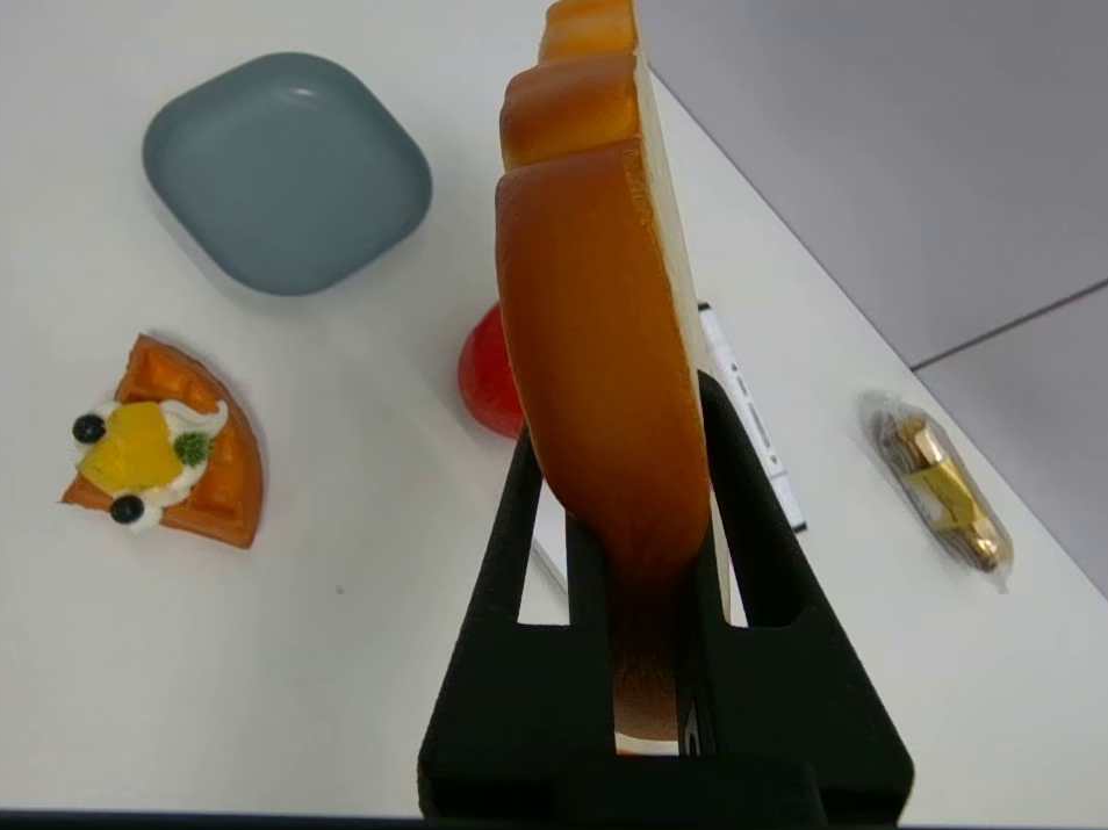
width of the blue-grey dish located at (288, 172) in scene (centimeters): 13
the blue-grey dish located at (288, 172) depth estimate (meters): 0.43
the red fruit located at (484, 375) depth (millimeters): 382
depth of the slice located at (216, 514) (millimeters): 346
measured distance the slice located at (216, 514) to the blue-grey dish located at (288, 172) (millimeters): 203
